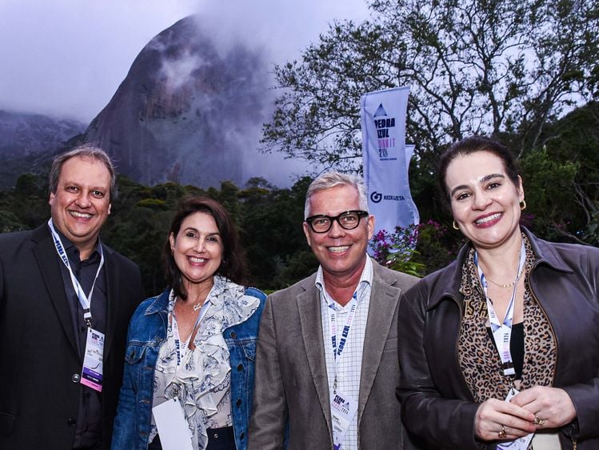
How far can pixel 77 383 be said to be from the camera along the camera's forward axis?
2092 mm

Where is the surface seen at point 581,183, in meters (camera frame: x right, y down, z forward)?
(7.03, -1.02, 16.33)

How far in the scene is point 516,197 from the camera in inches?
66.8

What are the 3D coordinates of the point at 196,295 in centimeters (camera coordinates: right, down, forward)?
(-37, 25, 226)

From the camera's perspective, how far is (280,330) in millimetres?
2072

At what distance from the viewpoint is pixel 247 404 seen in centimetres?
209

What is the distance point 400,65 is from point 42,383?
16.9 metres

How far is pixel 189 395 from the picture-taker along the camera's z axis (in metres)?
2.06

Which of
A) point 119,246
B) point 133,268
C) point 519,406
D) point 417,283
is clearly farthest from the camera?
point 119,246

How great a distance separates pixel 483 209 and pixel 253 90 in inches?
2960

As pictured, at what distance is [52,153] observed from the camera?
2824 inches

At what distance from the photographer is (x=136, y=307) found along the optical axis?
2.37 metres

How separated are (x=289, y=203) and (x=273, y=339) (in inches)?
795

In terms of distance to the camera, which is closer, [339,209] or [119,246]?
[339,209]

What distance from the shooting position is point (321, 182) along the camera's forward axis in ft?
6.84

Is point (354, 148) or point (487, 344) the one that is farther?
point (354, 148)

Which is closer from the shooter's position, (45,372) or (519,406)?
(519,406)

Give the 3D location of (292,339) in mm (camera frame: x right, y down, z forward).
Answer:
(-24, 365, 2029)

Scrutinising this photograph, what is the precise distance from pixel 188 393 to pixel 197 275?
0.39 meters

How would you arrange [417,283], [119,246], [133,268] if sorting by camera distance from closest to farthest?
[417,283]
[133,268]
[119,246]

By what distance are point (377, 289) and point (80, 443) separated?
1.13 meters

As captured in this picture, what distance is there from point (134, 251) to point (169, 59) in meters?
61.6

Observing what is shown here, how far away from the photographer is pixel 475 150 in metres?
1.71
